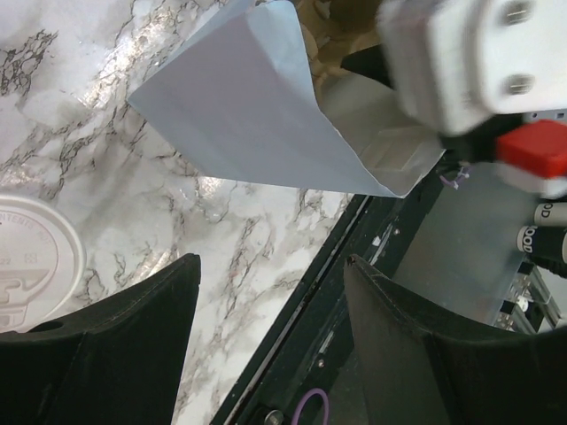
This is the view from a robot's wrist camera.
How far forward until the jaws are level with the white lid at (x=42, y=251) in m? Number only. 0.042
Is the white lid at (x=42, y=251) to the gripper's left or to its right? left
